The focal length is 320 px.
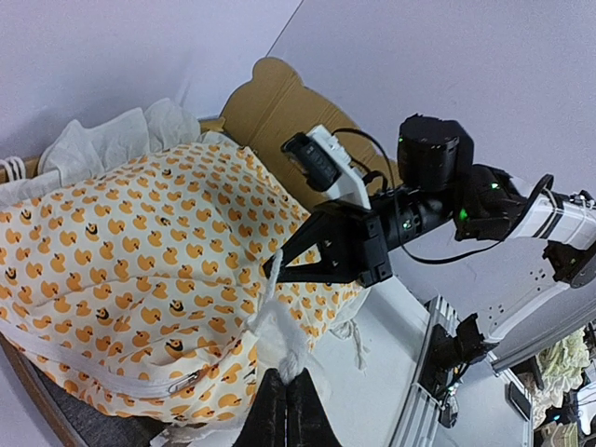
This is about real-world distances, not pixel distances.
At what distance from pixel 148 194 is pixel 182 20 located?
349 millimetres

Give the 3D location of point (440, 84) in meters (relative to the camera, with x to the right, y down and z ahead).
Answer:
(0.317, -0.283, 0.578)

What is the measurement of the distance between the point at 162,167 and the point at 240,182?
10.1 cm

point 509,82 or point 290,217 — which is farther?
point 509,82

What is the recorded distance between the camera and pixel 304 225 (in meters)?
0.302

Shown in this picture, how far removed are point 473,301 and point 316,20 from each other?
2.623 ft

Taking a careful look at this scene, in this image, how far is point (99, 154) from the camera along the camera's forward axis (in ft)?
1.188

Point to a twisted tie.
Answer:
[290,366]

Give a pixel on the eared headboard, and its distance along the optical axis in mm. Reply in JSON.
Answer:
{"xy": [270, 102], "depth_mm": 517}

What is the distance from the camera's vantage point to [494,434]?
540 mm

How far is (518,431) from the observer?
589 millimetres

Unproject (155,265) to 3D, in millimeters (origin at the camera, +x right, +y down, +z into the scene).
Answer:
(-123, 43, 273)

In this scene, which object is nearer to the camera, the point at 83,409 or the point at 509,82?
the point at 83,409

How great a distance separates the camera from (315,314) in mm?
386

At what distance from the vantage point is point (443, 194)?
0.993 feet

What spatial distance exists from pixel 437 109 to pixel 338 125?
0.942ft

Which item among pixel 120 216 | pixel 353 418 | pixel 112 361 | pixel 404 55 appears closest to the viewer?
pixel 112 361

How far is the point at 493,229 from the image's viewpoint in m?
0.282

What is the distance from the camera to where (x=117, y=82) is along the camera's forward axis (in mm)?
454
